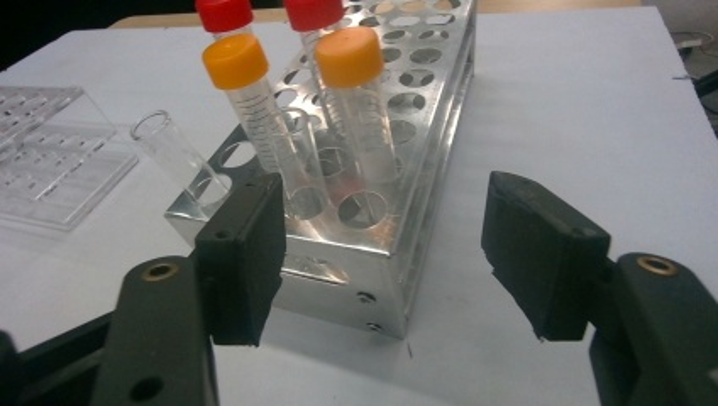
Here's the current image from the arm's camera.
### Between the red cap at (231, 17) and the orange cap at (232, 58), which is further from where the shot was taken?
red cap

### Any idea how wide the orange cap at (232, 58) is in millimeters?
20

